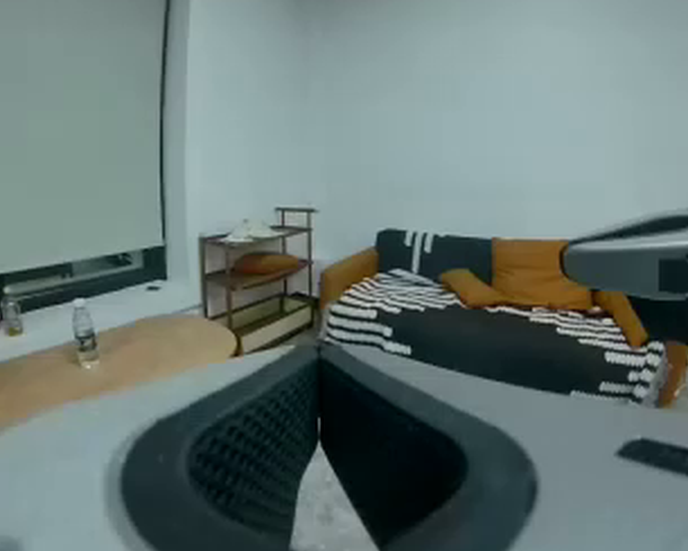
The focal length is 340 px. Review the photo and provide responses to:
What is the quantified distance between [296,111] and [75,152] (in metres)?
1.550

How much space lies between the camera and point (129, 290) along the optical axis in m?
1.797

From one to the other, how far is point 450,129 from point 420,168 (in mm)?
313

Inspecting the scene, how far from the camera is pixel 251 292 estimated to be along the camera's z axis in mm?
2275

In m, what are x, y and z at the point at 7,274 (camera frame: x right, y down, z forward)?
(-1.724, 0.107, 1.341)

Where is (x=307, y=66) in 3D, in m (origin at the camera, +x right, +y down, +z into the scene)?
(-0.268, -1.593, 2.273)

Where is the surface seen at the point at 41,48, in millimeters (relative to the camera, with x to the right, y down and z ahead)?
(-1407, -955, 987)

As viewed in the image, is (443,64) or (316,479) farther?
(443,64)

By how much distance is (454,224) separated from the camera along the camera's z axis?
6.975ft

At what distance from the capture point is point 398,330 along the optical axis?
1704 mm

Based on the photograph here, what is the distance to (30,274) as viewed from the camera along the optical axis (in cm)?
146.0

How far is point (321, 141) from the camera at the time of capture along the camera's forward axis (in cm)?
240.1

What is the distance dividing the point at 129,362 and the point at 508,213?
203.6cm

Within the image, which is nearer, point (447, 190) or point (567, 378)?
point (567, 378)

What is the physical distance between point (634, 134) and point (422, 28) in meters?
1.450

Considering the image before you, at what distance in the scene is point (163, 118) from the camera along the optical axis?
1656mm

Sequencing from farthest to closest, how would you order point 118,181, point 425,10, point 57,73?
point 425,10 > point 118,181 > point 57,73

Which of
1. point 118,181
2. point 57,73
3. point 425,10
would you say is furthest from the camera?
point 425,10

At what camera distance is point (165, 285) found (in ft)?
6.290

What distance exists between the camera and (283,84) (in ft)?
6.973

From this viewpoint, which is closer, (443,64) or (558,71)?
(558,71)

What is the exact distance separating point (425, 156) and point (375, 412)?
220.7cm

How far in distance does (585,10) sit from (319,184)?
2124 millimetres
